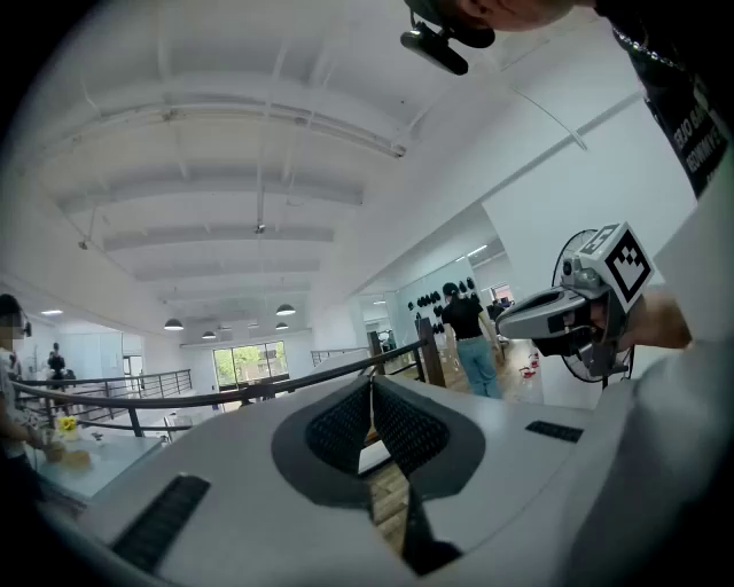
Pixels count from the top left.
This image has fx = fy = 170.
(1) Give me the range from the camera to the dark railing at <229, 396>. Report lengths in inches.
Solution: 36.6in
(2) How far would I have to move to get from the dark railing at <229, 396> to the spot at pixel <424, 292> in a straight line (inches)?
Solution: 170.1in
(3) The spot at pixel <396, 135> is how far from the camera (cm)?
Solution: 169.7cm
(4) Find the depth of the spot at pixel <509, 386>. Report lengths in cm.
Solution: 191.5cm
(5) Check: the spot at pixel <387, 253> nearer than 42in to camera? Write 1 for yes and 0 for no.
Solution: 0
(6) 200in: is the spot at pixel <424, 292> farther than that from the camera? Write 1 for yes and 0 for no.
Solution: 0
